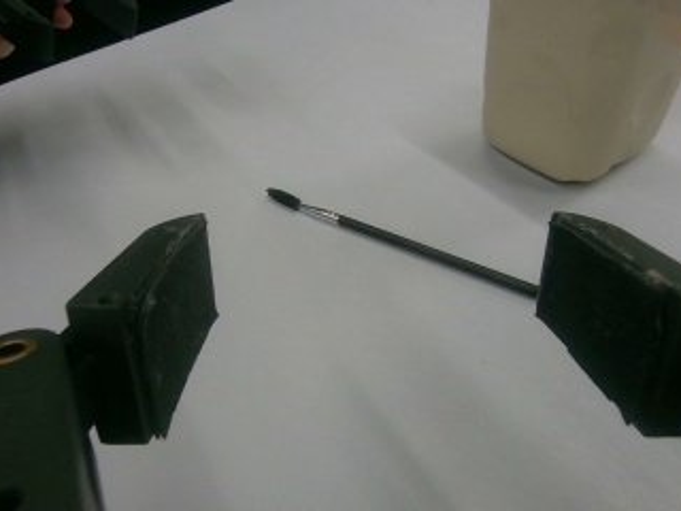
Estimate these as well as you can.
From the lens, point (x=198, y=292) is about 4 in away.
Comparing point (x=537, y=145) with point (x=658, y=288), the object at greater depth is point (x=537, y=145).
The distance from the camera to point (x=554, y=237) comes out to 4 in.
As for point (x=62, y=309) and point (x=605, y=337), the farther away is point (x=62, y=309).
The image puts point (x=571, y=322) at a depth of 4 in.
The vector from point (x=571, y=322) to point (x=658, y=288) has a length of 1 in.
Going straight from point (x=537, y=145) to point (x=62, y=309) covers 11 in.
